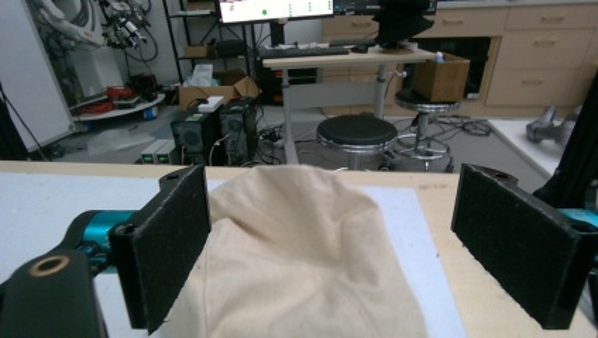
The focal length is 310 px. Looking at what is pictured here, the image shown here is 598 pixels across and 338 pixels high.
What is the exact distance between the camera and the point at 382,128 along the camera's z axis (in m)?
1.208

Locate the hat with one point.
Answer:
(296, 259)

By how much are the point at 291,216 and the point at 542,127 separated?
214.9cm

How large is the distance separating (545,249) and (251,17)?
5.759 ft

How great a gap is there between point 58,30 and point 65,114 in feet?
1.906

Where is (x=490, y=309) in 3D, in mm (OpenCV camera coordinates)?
(170, 124, 269)

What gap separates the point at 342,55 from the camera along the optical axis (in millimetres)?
1439

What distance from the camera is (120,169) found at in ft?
1.730

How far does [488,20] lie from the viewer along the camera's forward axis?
2.101 meters

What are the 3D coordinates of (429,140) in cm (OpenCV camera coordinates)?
(74.7, -17.0, 173.7)

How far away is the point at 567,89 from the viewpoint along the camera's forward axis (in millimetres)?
2199

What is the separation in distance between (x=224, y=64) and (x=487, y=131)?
226.2 centimetres

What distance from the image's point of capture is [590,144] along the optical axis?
87.5cm

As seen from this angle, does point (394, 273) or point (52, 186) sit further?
point (52, 186)

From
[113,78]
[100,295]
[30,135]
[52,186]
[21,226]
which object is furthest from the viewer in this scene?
[113,78]

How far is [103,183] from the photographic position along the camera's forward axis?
0.467 m

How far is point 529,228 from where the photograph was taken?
0.233ft

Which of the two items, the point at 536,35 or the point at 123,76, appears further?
the point at 123,76
